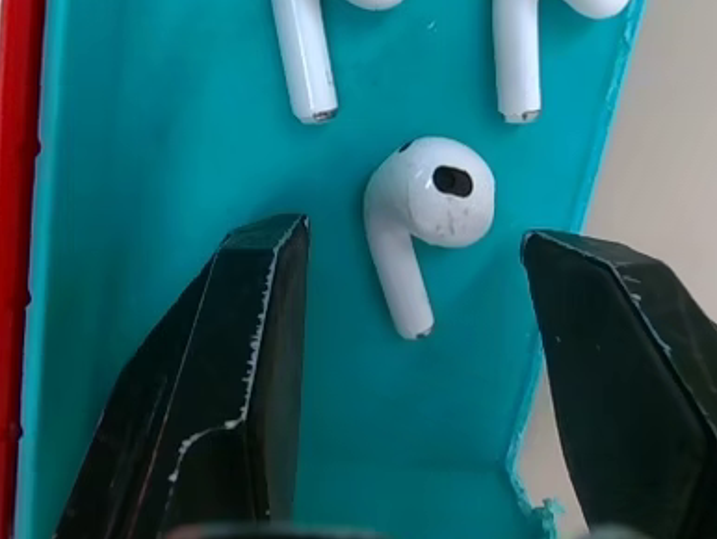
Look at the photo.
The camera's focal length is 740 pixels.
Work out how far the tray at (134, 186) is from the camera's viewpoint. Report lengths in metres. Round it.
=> 0.10m from the camera.
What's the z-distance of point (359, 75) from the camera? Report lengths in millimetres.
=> It's about 96mm away.
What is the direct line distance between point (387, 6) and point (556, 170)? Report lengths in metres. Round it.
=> Approximately 0.03m.
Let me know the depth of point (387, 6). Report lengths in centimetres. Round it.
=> It's about 9cm away.
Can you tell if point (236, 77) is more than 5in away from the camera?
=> No.
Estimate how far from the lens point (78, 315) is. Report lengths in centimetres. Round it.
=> Its depth is about 8cm.
